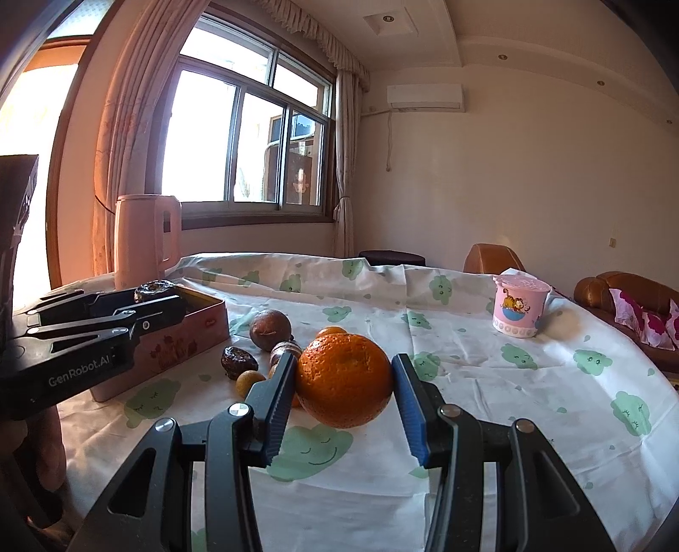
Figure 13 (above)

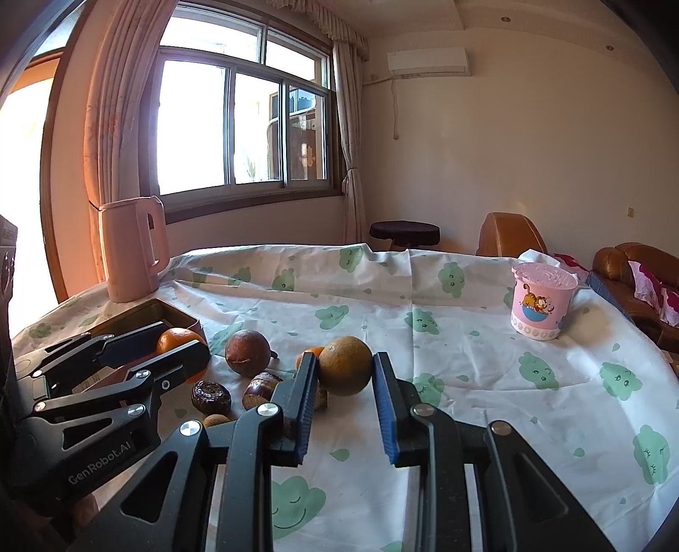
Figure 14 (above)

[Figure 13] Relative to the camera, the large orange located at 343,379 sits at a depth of 0.10m.
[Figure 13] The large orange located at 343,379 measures 0.04m across.
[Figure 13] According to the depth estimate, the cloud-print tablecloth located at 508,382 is 0.23m from the camera.
